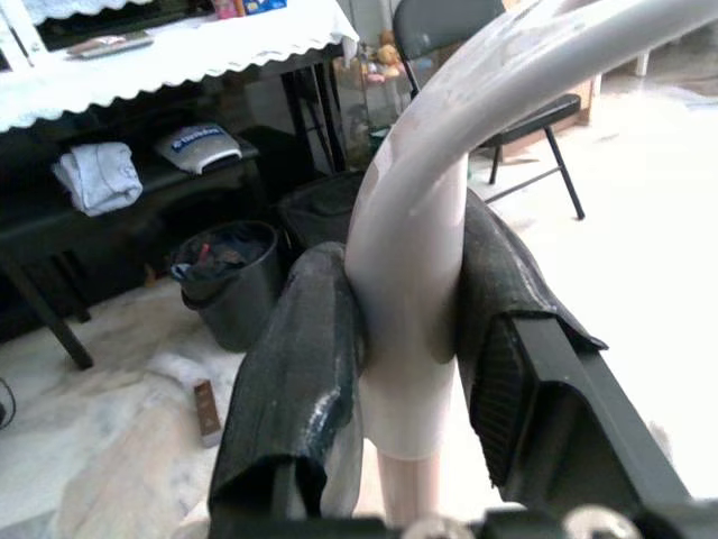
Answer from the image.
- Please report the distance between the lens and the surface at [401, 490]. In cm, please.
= 11.6
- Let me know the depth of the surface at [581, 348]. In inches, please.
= 2.5
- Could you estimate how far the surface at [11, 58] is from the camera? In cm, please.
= 102.9
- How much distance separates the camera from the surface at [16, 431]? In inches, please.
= 43.7
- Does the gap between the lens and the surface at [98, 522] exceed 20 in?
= yes
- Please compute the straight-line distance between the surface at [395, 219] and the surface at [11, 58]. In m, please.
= 1.338
